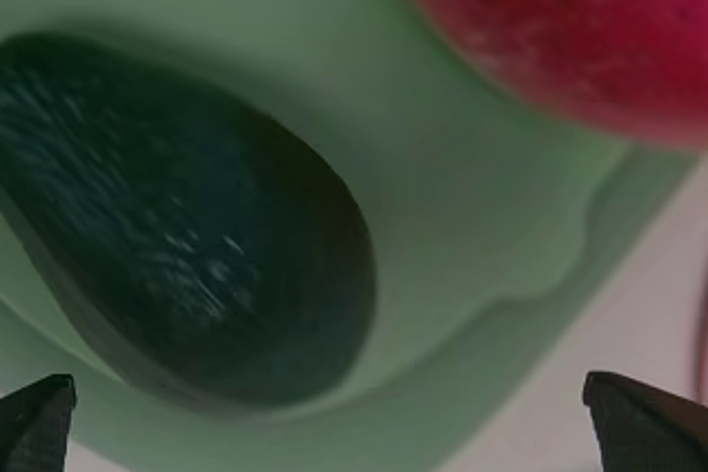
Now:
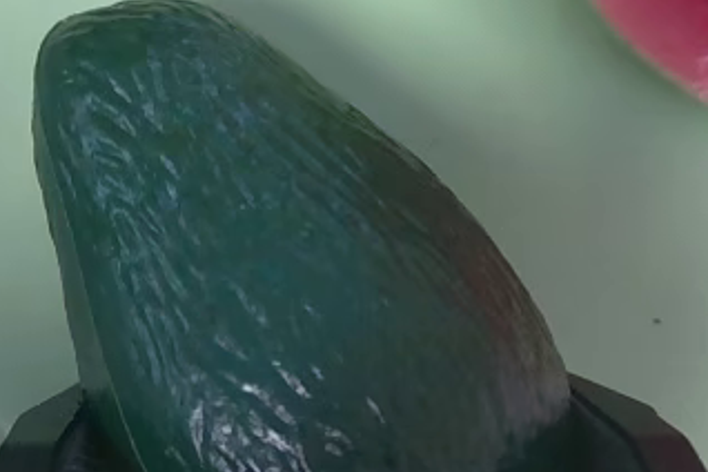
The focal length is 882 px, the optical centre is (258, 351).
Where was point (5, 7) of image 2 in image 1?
out of view
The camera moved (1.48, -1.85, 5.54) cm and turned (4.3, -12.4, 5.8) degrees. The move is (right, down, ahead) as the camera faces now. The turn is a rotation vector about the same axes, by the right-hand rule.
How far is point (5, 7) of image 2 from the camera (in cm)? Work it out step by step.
In image 1: out of view, so can't triangulate
Depth ≈ 13.9 cm
